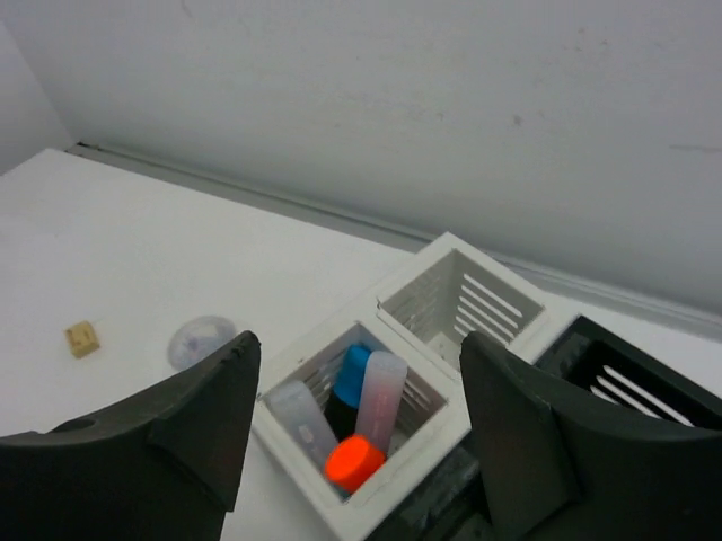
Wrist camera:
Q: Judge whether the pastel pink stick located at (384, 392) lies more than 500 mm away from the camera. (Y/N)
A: N
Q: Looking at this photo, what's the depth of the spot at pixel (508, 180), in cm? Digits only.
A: 46.7
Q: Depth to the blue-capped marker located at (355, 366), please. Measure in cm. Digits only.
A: 27.5
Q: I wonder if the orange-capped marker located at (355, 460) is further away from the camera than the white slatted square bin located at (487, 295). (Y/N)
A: N
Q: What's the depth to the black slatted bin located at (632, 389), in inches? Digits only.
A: 10.2
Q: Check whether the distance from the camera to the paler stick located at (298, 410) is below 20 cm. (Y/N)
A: N
